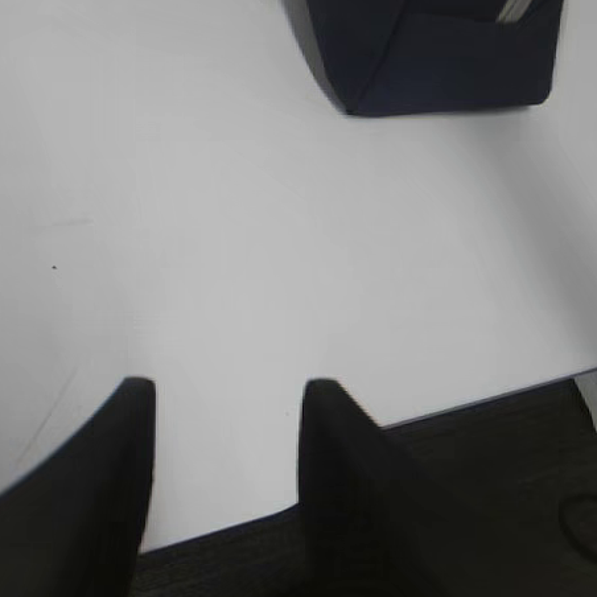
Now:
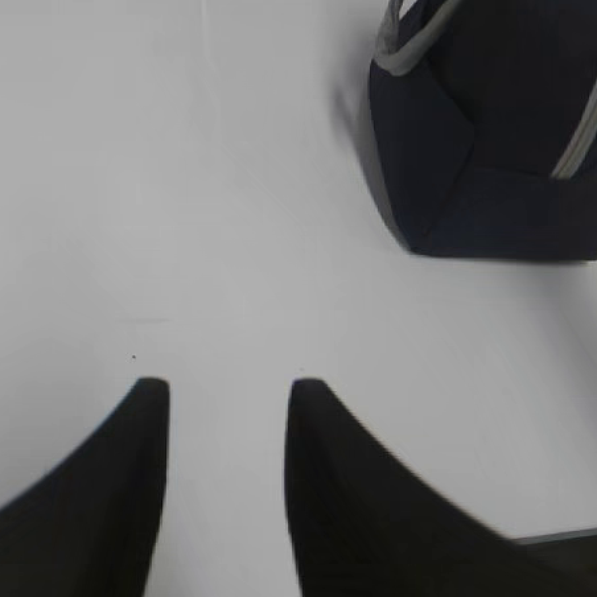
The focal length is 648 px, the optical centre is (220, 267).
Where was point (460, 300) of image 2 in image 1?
[400, 164]
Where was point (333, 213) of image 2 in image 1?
[260, 77]
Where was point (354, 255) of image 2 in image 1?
[287, 125]
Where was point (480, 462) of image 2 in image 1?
[426, 336]
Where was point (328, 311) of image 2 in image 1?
[263, 193]
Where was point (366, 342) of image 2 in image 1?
[306, 224]
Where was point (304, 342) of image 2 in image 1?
[241, 232]
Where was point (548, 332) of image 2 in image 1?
[491, 189]
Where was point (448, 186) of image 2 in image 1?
[384, 39]
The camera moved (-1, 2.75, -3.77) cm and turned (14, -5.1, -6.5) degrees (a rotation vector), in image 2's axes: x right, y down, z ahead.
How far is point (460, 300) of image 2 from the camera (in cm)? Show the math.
Match in image 1: (400, 164)
Lens distortion: small
Without the rotation = (400, 164) rotated by (-14, 5.1, 6.5) degrees = (465, 347)
Disparity in y = 347 - 300 = 47 px
Pixels from centre = 347 - 267 = 80 px
Depth = (focal length × move down - pixels from centre × move ahead) / disparity = (648 × 2.75 - 80 × (-3.77)) / 47 = (1782 - (-301.6)) / 47 = 2083.6 / 47 = 44.3 cm
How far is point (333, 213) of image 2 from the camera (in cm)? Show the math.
Match in image 1: (260, 77)
Lens distortion: small
Without the rotation = (260, 77) rotated by (-14, 5.1, 6.5) degrees = (328, 248)
Disparity in y = 248 - 213 = 35 px
Pixels from centre = 248 - 267 = -19 px
Depth = (focal length × move down - pixels from centre × move ahead) / disparity = (648 × 2.75 - (-19) × (-3.77)) / 35 = (1782 - 71.63) / 35 = 1710.37 / 35 = 48.9 cm
